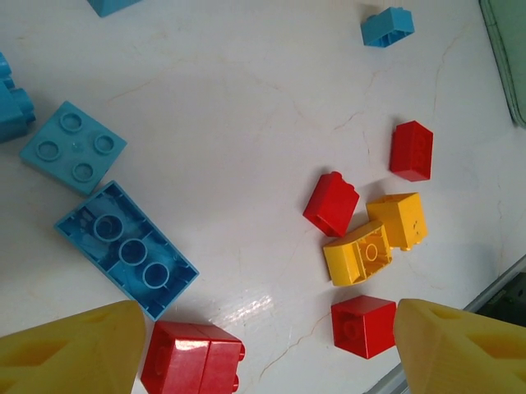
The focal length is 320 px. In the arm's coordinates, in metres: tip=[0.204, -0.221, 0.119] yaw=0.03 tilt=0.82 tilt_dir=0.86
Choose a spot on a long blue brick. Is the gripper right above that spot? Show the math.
Long blue brick: at (127, 258)
Going straight down, the gripper lands at: (171, 283)
Offset right in the picture ≈ -0.021 m
Offset up in the picture ≈ 0.014 m
Picture right, in the arm's axes = (cos(yaw), sin(yaw)) = (cos(0.03), sin(0.03)) = (1.000, 0.030)
Picture up, in the arm's axes = (-sin(yaw), cos(yaw)) = (-0.030, 1.000)
Move = offset right · picture right + offset up · picture up = -0.021 · (1.000, 0.030) + 0.014 · (-0.030, 1.000) = (-0.021, 0.013) m
New position = tip + move = (0.204, -0.221) + (-0.021, 0.013) = (0.183, -0.208) m
Length of the move = √((-0.021)² + 0.013²) = 0.025 m
Lined up (within 0.02 m)? 0.025 ≥ 0.02, so no
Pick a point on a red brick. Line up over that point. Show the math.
Red brick: at (193, 361)
Going straight down, the gripper lands at: (171, 283)
Offset right in the picture ≈ 0.008 m
Offset up in the picture ≈ -0.036 m
Picture right, in the arm's axes = (cos(yaw), sin(yaw)) = (cos(0.03), sin(0.03)) = (1.000, 0.030)
Picture up, in the arm's axes = (-sin(yaw), cos(yaw)) = (-0.030, 1.000)
Move = offset right · picture right + offset up · picture up = 0.008 · (1.000, 0.030) + (-0.036) · (-0.030, 1.000) = (0.009, -0.036) m
New position = tip + move = (0.204, -0.221) + (0.009, -0.036) = (0.213, -0.257) m
Length of the move = √(0.009² + (-0.036)²) = 0.037 m
Already lined up (within 0.02 m)? 0.037 ≥ 0.02, so no
